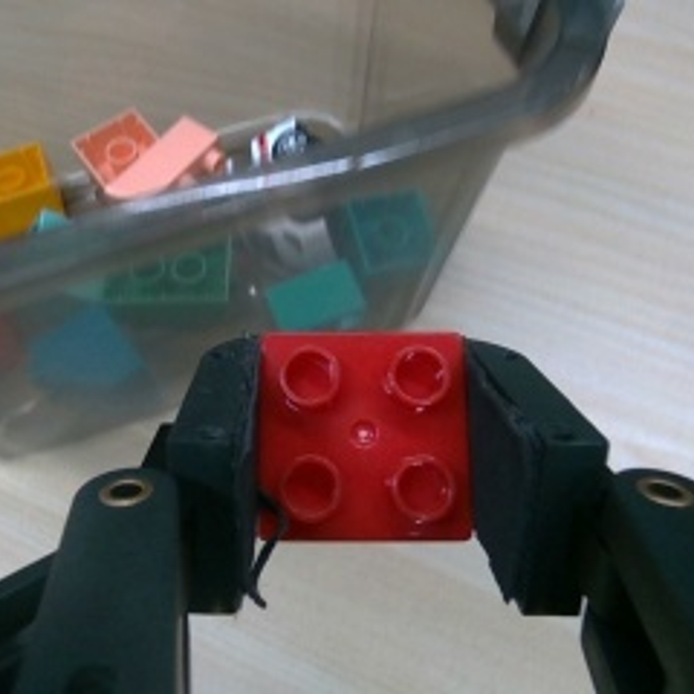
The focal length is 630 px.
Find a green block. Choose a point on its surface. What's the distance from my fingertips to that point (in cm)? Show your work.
Where the fingertips would meet: pixel (354, 383), depth ≈ 11.2 cm
Green block: pixel (316, 299), depth ≈ 20.0 cm
Forward = object depth - fingertip depth = 20.0 - 11.2 = 8.8 cm
Right of the fingertips ≈ -0.5 cm
Down from the fingertips ≈ -2.2 cm
Total distance = √(forward² + right² + down²) = √(8.8² + (-0.5)² + (-2.2)²) = 9.1 cm
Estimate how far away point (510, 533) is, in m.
0.076
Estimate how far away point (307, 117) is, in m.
0.303
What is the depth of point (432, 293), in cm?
26.1
